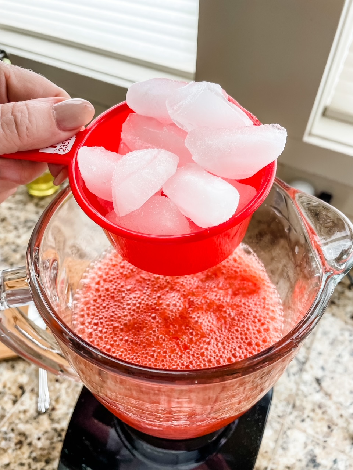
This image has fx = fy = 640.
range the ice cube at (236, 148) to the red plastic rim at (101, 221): 0.063 metres.
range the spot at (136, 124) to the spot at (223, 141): 0.049 metres.
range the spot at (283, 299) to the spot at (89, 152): 0.130 metres.
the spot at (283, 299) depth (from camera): 0.334 metres.
